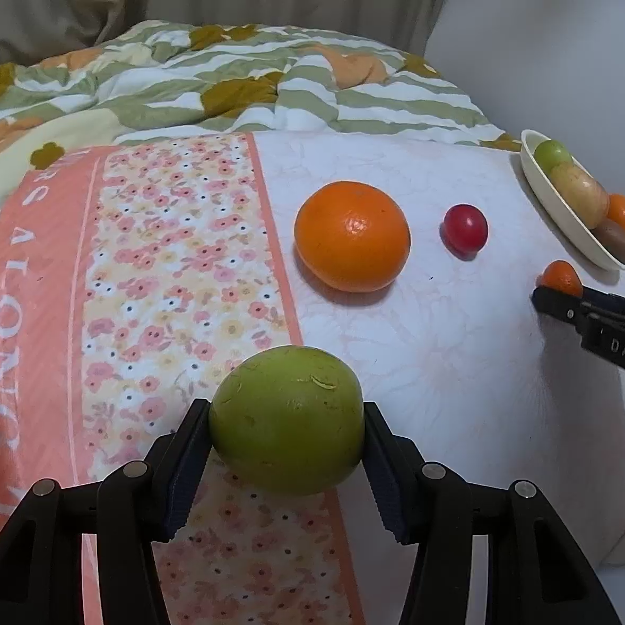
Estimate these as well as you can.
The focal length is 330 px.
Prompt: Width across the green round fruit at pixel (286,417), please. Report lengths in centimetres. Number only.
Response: 5.0

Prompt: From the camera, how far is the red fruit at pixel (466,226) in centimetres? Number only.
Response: 17.5

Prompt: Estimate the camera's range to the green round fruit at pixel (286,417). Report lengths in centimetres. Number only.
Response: 9.1

